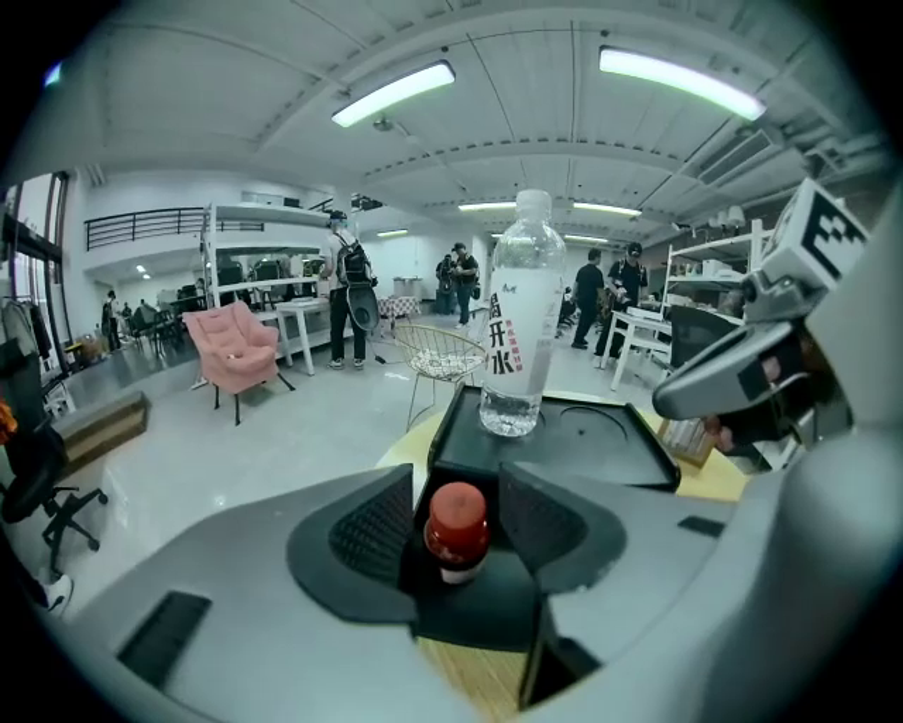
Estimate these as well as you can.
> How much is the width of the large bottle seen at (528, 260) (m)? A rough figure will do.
0.06 meters.
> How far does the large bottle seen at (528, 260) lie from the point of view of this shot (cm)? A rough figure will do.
15 centimeters.
